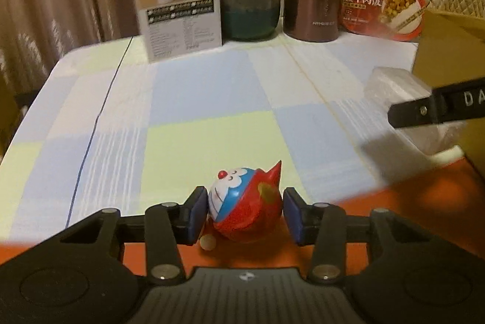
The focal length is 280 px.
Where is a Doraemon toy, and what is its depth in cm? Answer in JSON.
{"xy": [244, 197], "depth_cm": 13.7}
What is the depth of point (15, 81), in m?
1.174
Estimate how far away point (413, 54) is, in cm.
46.5
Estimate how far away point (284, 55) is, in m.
0.442
